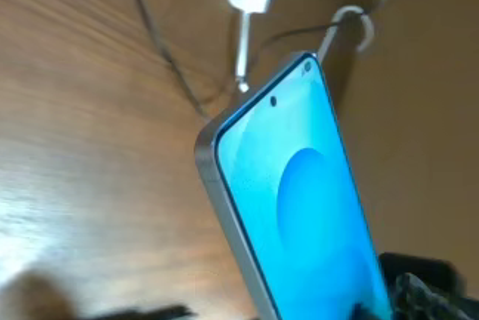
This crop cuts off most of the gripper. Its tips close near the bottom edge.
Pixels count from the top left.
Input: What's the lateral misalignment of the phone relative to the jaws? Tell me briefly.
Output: 0.032 metres to the right or so.
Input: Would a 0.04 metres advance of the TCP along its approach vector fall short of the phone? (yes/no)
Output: yes
